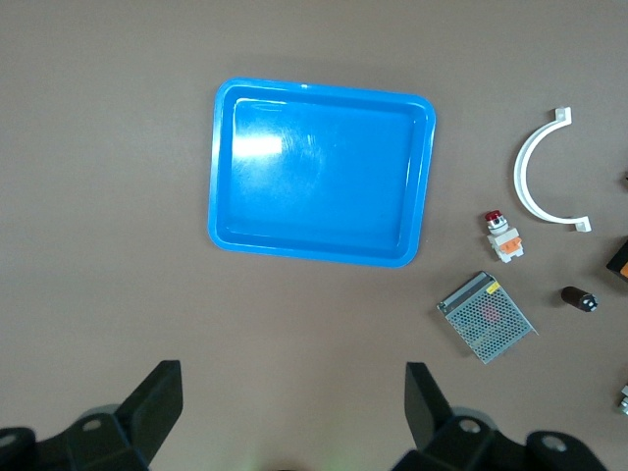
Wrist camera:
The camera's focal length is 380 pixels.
Prompt: Camera distance of the blue tray?
Response: roughly 0.611 m

Prompt: Does the blue tray have a width larger than 0.16 m? (Y/N)
Response: Y

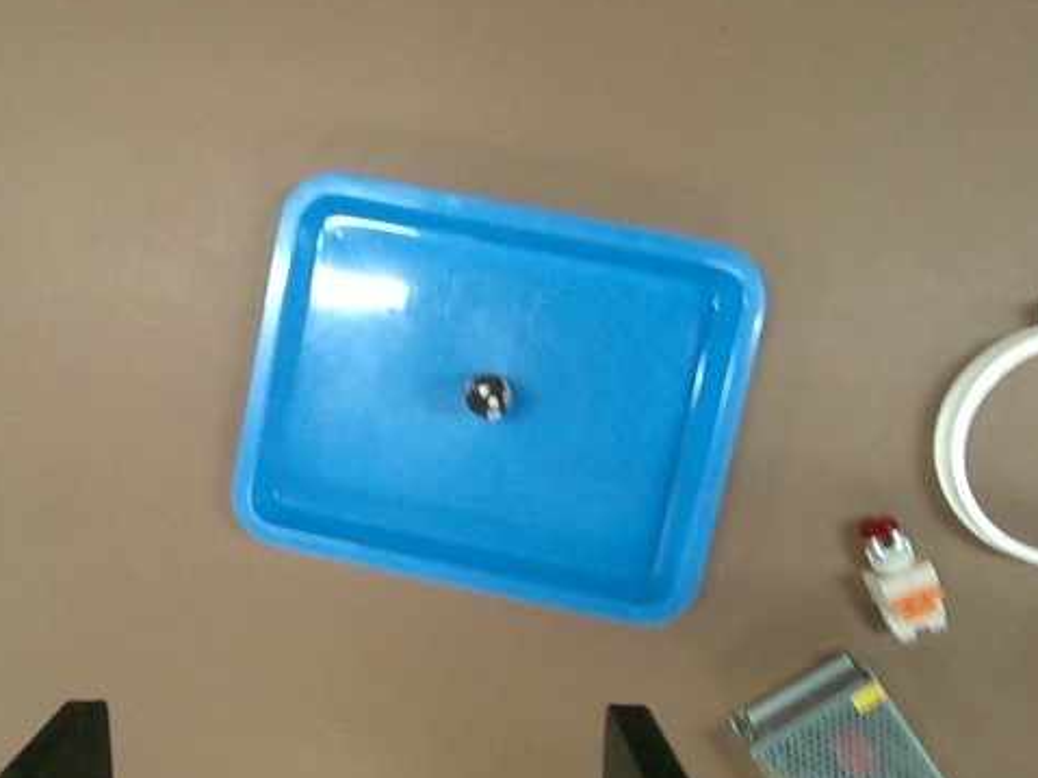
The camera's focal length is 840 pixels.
Prompt: Camera distance of the blue tray?
Response: roughly 0.610 m

